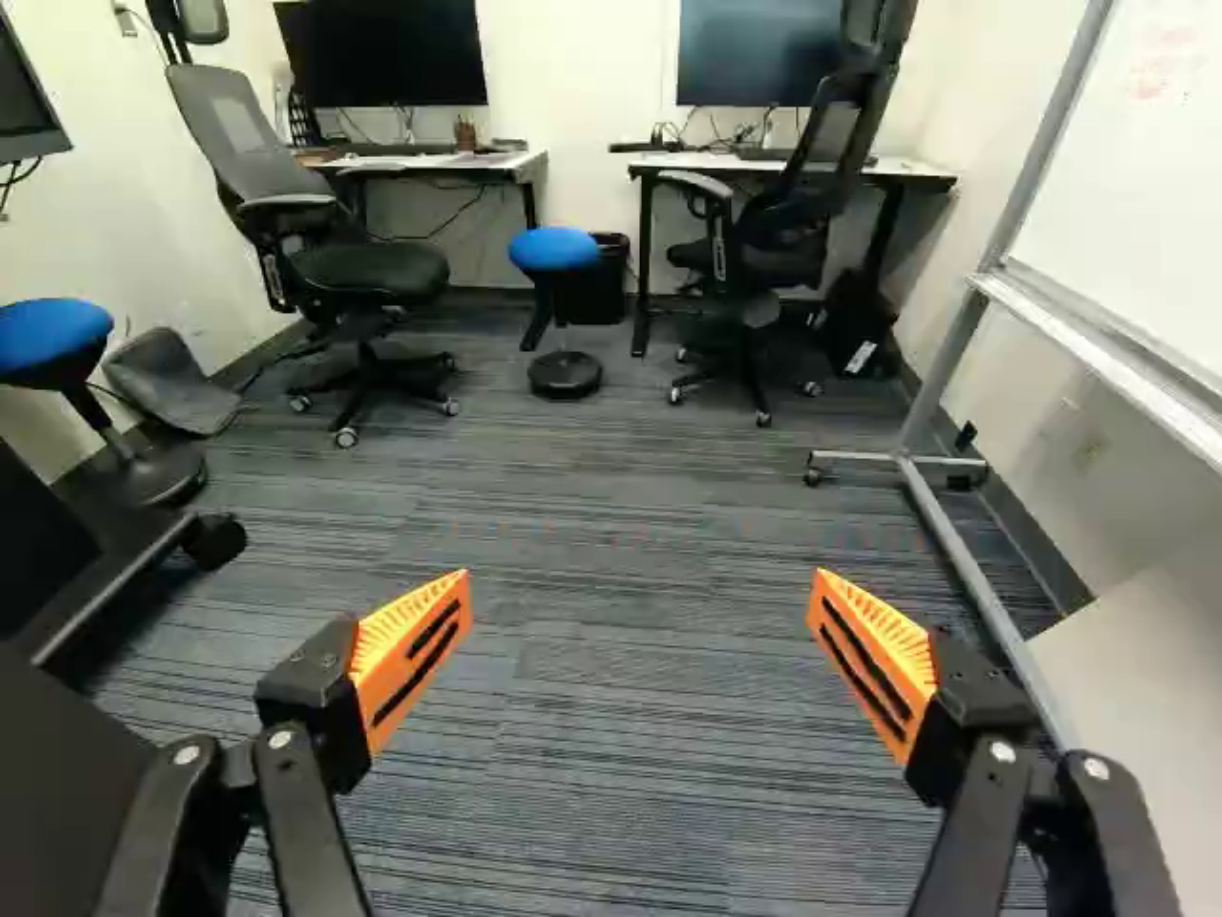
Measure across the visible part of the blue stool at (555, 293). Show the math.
Actual span ~ 61.2 cm
Edge pixels: (553, 227), (559, 397)
Apparent span = sqrt((559 - 553)**2 + (397 - 227)**2) = 170 px
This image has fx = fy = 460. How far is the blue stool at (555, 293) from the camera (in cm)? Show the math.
Distance = focal length * actual span / apparent span = 460 * 61.2 / 170 = 165.6 cm
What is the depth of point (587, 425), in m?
1.773
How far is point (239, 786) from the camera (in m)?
0.099
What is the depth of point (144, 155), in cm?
153.9
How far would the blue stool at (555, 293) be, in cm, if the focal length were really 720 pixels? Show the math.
Distance = focal length * actual span / apparent span = 720 * 61.2 / 170 = 259.2 cm
